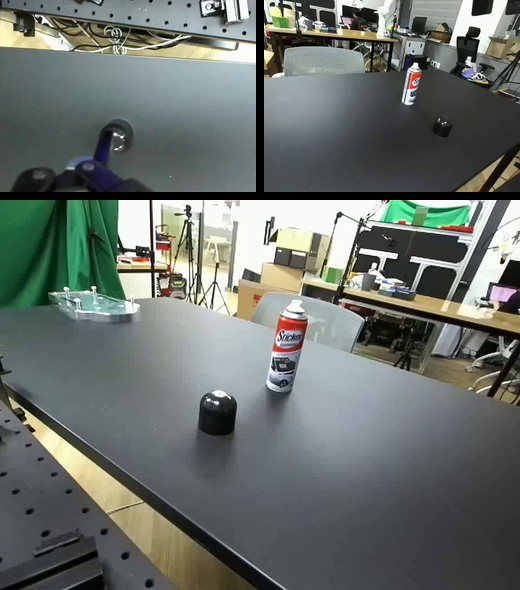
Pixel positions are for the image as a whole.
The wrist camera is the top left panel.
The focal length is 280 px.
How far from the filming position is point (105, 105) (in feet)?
1.63

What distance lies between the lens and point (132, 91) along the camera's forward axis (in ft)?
1.59

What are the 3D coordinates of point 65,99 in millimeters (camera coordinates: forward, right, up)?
(508, -114, -8)

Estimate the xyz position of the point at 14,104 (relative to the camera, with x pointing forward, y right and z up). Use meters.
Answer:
(0.526, -0.212, -0.016)

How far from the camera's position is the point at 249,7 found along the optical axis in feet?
1.48

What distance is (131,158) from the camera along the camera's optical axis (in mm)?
499

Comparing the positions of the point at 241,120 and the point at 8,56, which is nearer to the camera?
the point at 241,120

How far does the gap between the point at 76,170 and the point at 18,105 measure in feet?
1.48

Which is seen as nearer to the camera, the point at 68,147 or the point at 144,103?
the point at 144,103

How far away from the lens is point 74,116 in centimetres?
50.8

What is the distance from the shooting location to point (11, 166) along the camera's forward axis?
543 mm

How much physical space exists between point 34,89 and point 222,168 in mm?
368

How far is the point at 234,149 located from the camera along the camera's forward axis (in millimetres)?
466

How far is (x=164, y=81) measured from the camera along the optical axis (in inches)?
18.62

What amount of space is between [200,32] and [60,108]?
283mm

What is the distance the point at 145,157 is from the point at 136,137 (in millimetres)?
41

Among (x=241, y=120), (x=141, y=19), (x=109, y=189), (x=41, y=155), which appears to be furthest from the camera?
(x=41, y=155)
